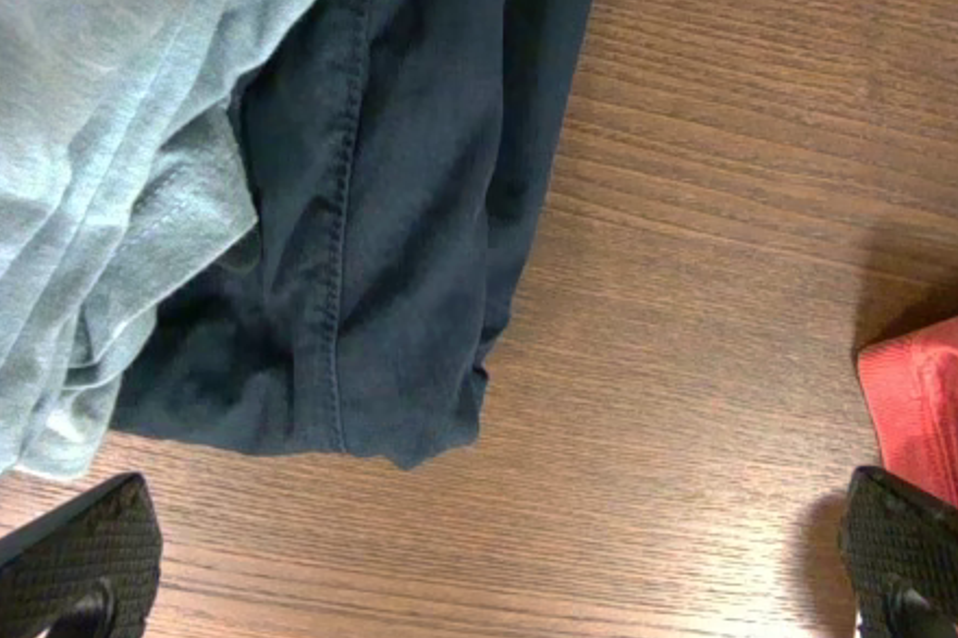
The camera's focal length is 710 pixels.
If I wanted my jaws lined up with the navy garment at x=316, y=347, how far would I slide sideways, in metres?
Left by 0.048 metres
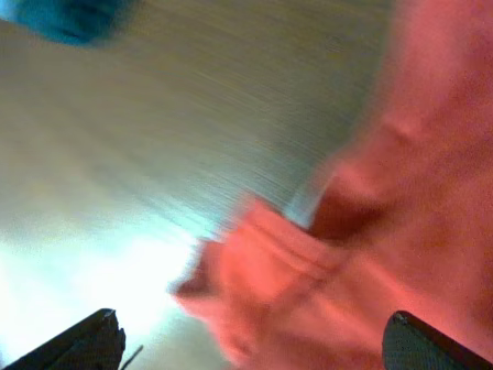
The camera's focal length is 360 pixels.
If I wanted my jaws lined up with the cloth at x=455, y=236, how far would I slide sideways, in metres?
Right by 0.083 metres
